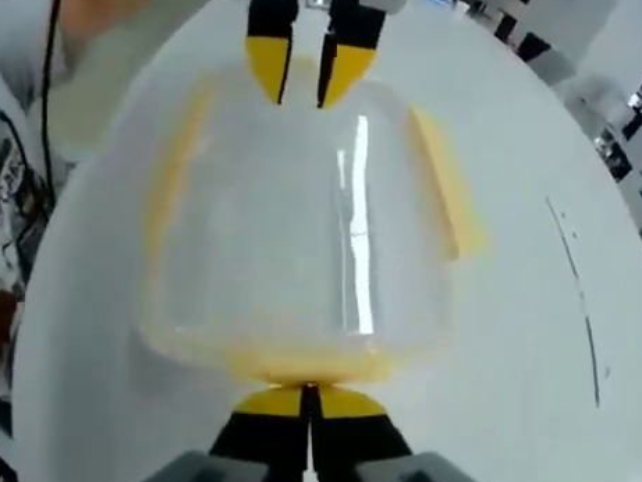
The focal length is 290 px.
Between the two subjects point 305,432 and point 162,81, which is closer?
point 305,432

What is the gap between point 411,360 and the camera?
17.6 centimetres

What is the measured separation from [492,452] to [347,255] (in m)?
0.193

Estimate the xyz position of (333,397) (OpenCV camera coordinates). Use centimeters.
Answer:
(0.5, 5.2, 8.8)

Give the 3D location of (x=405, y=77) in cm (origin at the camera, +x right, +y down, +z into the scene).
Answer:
(12.8, -24.6, 37.7)

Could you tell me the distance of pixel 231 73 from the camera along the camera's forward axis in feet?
0.967

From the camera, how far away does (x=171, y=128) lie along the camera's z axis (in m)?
0.233

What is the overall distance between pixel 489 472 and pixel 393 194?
0.806 ft

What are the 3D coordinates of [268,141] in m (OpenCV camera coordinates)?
(-0.046, -0.088, 0.245)

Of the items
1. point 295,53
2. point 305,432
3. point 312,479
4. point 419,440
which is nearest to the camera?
point 305,432

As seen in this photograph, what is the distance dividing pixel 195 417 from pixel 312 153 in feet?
0.716

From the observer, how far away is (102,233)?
0.171 meters

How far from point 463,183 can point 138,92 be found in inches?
14.58

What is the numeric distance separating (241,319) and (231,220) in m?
0.071

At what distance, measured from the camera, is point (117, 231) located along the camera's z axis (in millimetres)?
175

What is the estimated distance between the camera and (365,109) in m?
0.302

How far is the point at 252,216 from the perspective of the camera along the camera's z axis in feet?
0.669

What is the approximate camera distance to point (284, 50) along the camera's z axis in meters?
0.121

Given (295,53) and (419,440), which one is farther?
(295,53)

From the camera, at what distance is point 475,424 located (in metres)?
0.160

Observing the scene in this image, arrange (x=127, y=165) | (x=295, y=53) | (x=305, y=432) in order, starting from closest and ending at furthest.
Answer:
(x=305, y=432)
(x=127, y=165)
(x=295, y=53)

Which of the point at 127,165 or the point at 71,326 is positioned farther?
the point at 127,165

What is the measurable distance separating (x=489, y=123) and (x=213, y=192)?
0.411 metres
